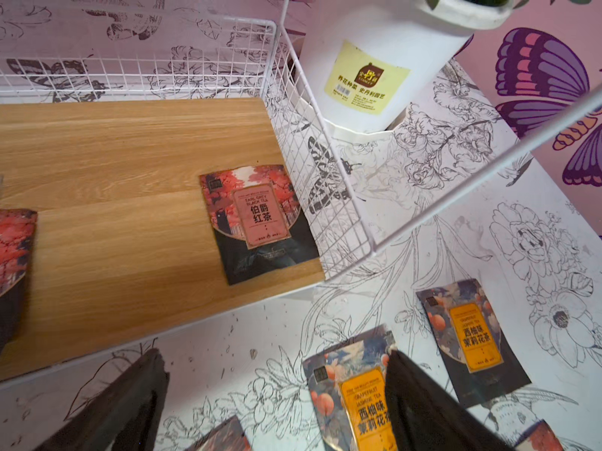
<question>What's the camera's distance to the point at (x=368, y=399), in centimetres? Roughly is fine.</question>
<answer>The camera is 19 cm from the point at (x=368, y=399).</answer>
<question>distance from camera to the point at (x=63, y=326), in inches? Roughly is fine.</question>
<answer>Somewhere near 5 in.</answer>
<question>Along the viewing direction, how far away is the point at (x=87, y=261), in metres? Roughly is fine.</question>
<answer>Its depth is about 0.15 m.</answer>
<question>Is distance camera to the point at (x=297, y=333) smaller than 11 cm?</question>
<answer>no</answer>
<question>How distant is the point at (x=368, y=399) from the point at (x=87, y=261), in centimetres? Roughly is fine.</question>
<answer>Close to 21 cm.</answer>
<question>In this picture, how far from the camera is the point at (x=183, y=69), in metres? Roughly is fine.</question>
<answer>0.25 m from the camera.</answer>
